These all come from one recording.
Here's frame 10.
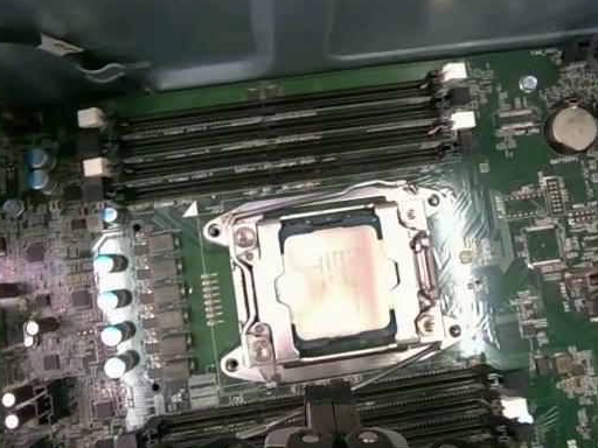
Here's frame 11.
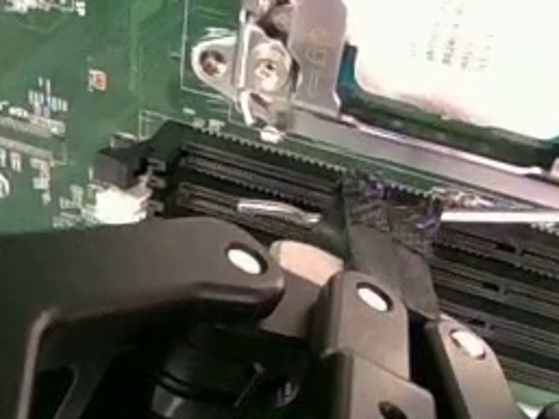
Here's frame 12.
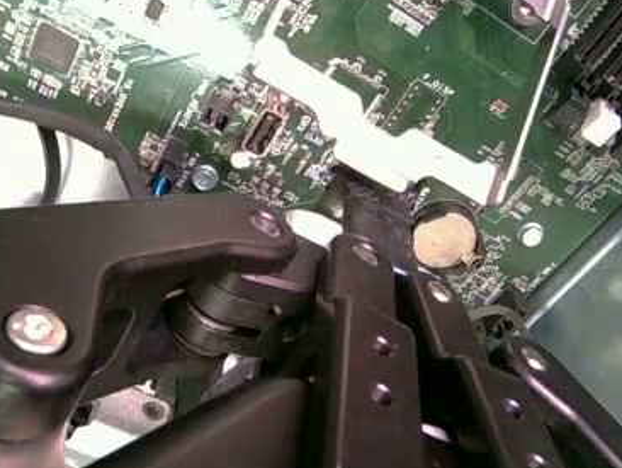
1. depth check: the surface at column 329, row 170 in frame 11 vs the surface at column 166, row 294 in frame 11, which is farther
The surface at column 329, row 170 in frame 11.
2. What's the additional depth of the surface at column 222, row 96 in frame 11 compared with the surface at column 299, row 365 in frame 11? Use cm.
6.2 centimeters.
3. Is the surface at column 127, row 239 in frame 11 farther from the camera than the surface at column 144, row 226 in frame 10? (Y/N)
N.
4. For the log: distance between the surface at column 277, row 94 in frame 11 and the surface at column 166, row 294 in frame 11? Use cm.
7.5 centimeters.
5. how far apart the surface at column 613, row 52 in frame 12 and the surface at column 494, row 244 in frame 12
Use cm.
6.5 centimeters.
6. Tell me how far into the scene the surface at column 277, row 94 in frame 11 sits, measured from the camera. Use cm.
16.6 centimeters.
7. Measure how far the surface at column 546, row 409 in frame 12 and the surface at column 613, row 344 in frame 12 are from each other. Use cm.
8.7 centimeters.
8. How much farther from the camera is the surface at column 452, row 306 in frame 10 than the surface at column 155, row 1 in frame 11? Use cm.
2.6 centimeters.
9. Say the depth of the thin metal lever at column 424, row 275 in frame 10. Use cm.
19.1 centimeters.
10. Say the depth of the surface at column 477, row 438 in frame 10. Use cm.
18.7 centimeters.
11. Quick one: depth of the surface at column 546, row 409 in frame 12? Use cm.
11.0 centimeters.
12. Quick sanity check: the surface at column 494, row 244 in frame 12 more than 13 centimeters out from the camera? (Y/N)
Y.
